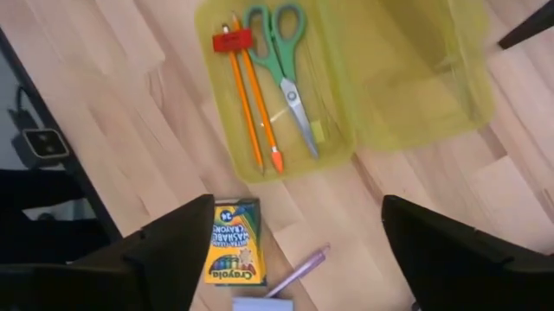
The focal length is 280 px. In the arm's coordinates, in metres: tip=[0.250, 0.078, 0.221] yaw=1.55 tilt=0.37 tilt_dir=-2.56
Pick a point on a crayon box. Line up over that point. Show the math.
Crayon box: at (234, 253)
Where the gripper would land: (324, 161)
Offset right in the image: about -0.108 m
Offset up in the image: about -0.115 m
Image right, in the arm's axes = (cos(yaw), sin(yaw)) = (cos(1.55), sin(1.55)) = (0.021, 1.000)
Image up, in the arm's axes = (-sin(yaw), cos(yaw)) = (-1.000, 0.021)
Move = offset right * image right + offset up * image up = -0.108 * (0.021, 1.000) + (-0.115) * (-1.000, 0.021) = (0.113, -0.110) m
Target = tip + move = (0.250, 0.078) + (0.113, -0.110) = (0.363, -0.032) m
Length of the move = sqrt(0.113^2 + (-0.110)^2) = 0.158 m
Lined up already (within 0.02 m)? 0.158 >= 0.02, so no
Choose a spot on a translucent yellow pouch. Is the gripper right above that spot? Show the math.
Translucent yellow pouch: at (346, 86)
Where the gripper would land: (324, 161)
Offset right in the image: about 0.024 m
Offset up in the image: about 0.087 m
Image right, in the arm's axes = (cos(yaw), sin(yaw)) = (cos(1.55), sin(1.55)) = (0.021, 1.000)
Image up, in the arm's axes = (-sin(yaw), cos(yaw)) = (-1.000, 0.021)
Move = offset right * image right + offset up * image up = 0.024 * (0.021, 1.000) + 0.087 * (-1.000, 0.021) = (-0.086, 0.026) m
Target = tip + move = (0.250, 0.078) + (-0.086, 0.026) = (0.164, 0.104) m
Length of the move = sqrt((-0.086)^2 + 0.026^2) = 0.090 m
Lined up (within 0.02 m)? 0.090 >= 0.02, so no
